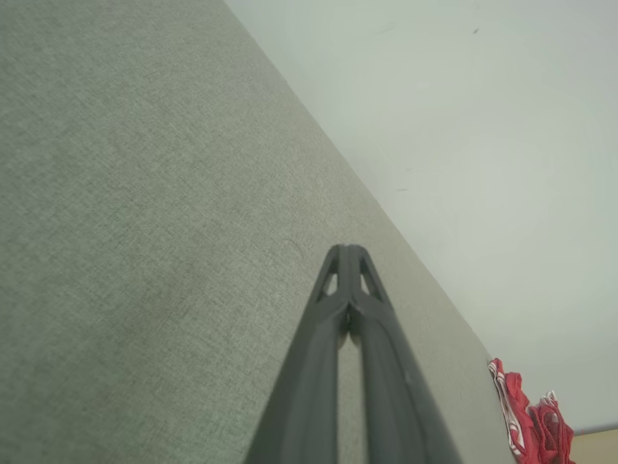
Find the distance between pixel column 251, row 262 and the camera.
I'd estimate 200 mm.
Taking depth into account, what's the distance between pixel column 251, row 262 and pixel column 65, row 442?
I get 115 mm.
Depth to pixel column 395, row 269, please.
The camera is 366 mm from pixel column 395, row 269.
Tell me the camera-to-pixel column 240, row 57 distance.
Somewhere near 313 mm.
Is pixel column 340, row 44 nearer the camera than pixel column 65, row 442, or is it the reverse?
It's pixel column 65, row 442.
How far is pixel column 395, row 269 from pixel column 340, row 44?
About 380 mm apart.
